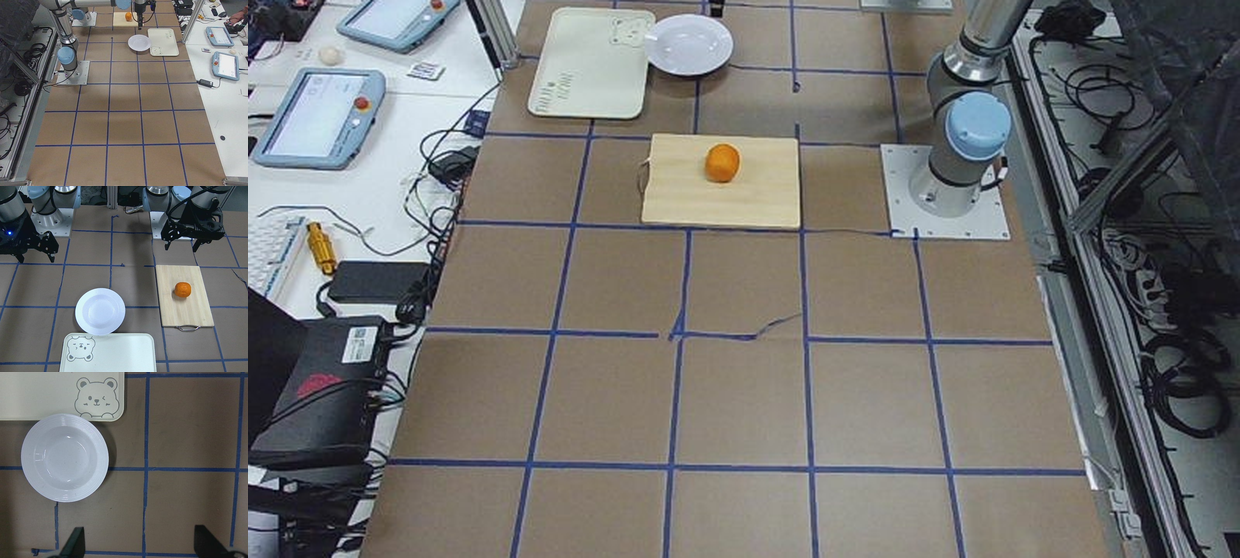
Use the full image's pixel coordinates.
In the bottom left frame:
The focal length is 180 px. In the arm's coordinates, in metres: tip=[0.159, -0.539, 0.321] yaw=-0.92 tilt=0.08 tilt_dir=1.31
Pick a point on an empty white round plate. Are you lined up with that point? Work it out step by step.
Empty white round plate: pixel (65, 457)
Where the gripper would land: (135, 482)
Offset right in the image: about -0.186 m
Offset up in the image: about 0.071 m
Image right, in the arm's axes = (cos(yaw), sin(yaw)) = (cos(-0.92), sin(-0.92)) = (0.606, -0.796)
Image up, in the arm's axes = (-sin(yaw), cos(yaw)) = (0.796, 0.606)
Move = offset right * image right + offset up * image up = -0.186 * (0.606, -0.796) + 0.071 * (0.796, 0.606) = (-0.056, 0.191) m
New position = tip + move = (0.159, -0.539) + (-0.056, 0.191) = (0.103, -0.348) m
Length of the move = sqrt((-0.056)^2 + 0.191^2) = 0.199 m
Lined up (within 0.02 m)? 0.199 >= 0.02, so no
